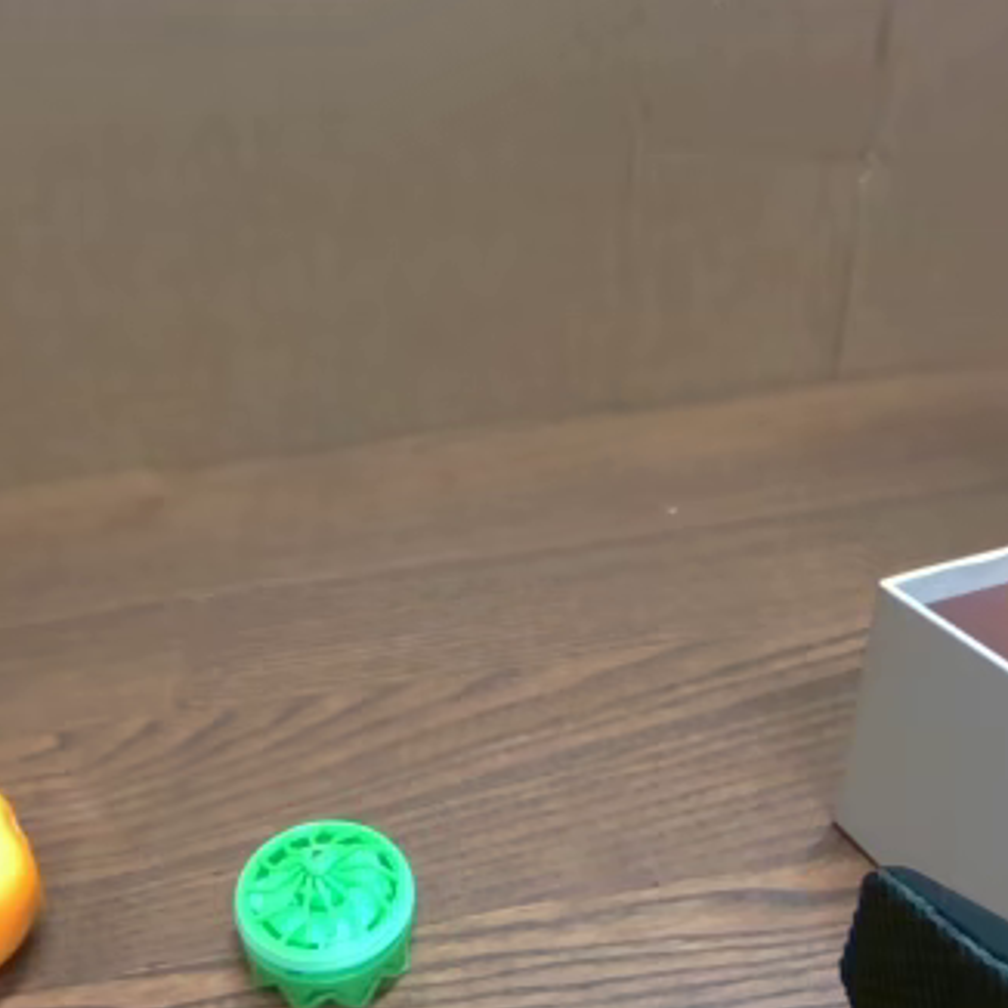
Input: To drop the box located at <1003, 799> out of the shot soonest, which way should the camera pan, left or right?
Output: left
Input: To centre the box located at <1003, 799>, which direction would be productive to pan, right or left?
Output: right
Input: Seen through the back of a slide of this image, which side holds the green round cap located at <323, 882>, left or right?
Output: right
Input: Relative to the green round cap located at <323, 882>, is steering to the left a move away from or toward it?
Output: toward
